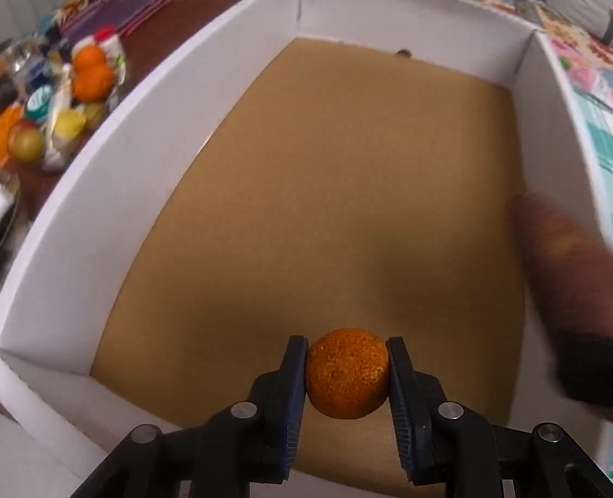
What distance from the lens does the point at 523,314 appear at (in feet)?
0.677

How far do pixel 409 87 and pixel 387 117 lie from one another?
0.209 feet

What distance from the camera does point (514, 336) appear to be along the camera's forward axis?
0.199 m

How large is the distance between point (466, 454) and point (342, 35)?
1.391 feet

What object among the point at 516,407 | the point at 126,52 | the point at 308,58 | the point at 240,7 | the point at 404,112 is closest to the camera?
the point at 516,407

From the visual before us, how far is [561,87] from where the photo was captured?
0.196m

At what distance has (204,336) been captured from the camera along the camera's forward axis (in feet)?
0.684

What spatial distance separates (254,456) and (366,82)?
0.353 metres

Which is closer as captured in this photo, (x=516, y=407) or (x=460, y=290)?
(x=516, y=407)

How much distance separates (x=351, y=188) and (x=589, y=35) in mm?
1307

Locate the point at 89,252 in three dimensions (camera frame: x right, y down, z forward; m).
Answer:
(-0.135, 0.001, 0.177)

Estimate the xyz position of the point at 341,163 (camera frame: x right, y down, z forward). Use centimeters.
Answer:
(2.8, -7.2, 27.2)

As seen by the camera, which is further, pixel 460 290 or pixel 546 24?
pixel 546 24

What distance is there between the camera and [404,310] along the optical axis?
0.213m

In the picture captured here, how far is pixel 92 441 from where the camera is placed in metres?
0.109

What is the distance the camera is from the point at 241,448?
0.214 feet

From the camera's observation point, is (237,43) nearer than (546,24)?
Yes

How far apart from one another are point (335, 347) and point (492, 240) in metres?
0.194

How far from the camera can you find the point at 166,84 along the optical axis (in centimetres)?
20.0

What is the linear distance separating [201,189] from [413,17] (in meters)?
0.295

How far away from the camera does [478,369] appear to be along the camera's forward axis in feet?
0.625

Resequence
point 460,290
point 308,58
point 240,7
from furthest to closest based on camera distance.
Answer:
1. point 308,58
2. point 240,7
3. point 460,290

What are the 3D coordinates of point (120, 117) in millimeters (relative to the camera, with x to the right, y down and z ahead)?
(-118, -82, 176)
